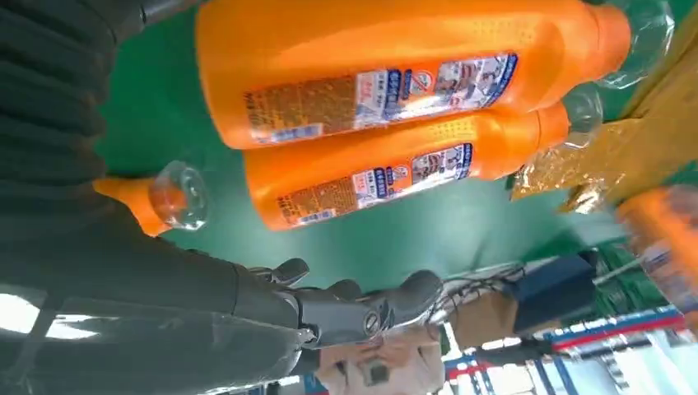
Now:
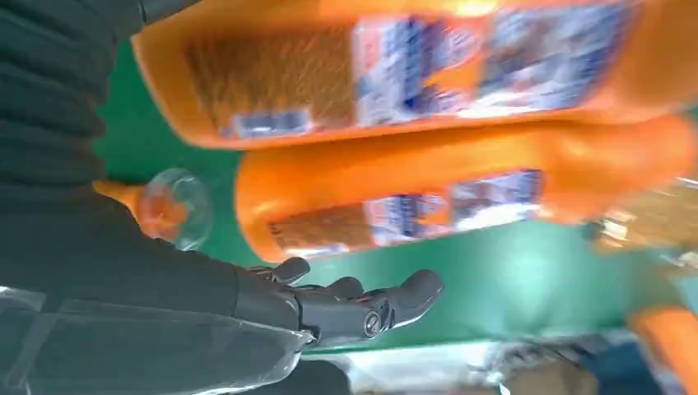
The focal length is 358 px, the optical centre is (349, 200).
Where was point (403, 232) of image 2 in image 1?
[377, 195]
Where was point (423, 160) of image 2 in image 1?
[392, 143]
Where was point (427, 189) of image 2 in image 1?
[395, 163]
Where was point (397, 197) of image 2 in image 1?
[373, 170]
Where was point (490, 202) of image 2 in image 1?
[438, 167]
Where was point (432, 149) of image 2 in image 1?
[398, 134]
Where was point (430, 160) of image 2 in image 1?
[397, 143]
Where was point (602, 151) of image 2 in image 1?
[511, 129]
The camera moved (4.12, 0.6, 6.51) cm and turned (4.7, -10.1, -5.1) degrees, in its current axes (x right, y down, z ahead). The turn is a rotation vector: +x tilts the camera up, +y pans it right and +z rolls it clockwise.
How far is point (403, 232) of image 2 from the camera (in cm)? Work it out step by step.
Match in image 1: (377, 195)
Lens distortion: small
Without the rotation = (377, 195) rotated by (-4.7, 10.1, 5.1) degrees = (441, 230)
Disparity in x = 441 − 403 = 38 px
Pixels from centre = 441 − 349 = 92 px
Depth = (focal length × move right − pixels from centre × move ahead) ÷ disparity = (358 × 4.12 − 92 × 6.51) ÷ 38 = (1474.96 − 598.92) ÷ 38 = 876.04 ÷ 38 = 23.1 cm
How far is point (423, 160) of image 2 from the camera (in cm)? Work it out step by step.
Match in image 1: (392, 143)
Lens distortion: small
Without the rotation = (392, 143) rotated by (-4.7, 10.1, 5.1) degrees = (461, 178)
Disparity in x = 461 − 423 = 38 px
Pixels from centre = 461 − 349 = 112 px
Depth = (focal length × move right − pixels from centre × move ahead) ÷ disparity = (358 × 4.12 − 112 × 6.51) ÷ 38 = (1474.96 − 729.12) ÷ 38 = 745.84 ÷ 38 = 19.6 cm
